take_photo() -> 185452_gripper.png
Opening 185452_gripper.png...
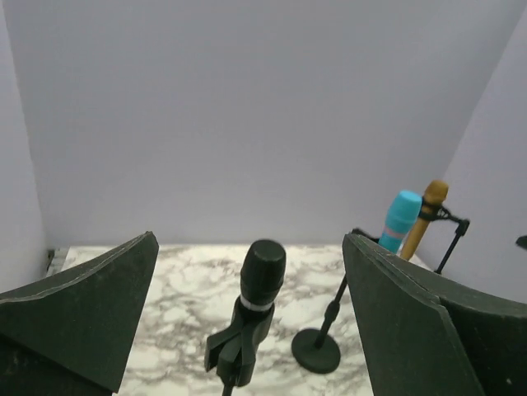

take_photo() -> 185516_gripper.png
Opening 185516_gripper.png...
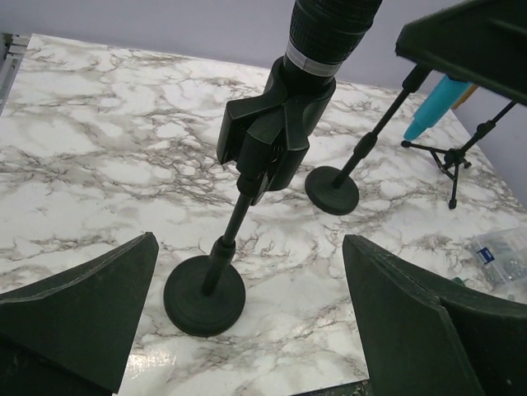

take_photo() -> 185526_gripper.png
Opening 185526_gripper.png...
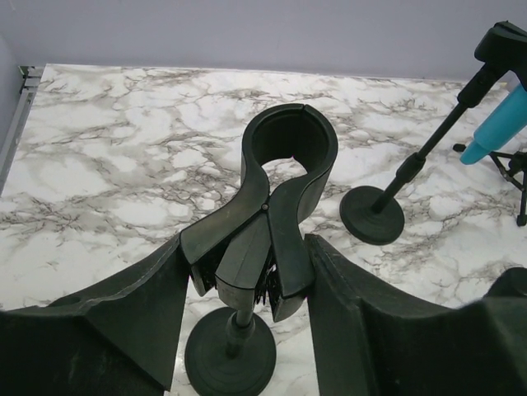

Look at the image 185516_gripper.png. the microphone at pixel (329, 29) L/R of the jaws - right
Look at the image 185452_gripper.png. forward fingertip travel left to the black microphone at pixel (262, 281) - 6.2 centimeters
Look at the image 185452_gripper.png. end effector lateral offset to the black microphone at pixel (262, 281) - 0.3 centimeters right
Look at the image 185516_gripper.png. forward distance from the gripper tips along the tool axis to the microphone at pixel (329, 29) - 9.7 centimeters
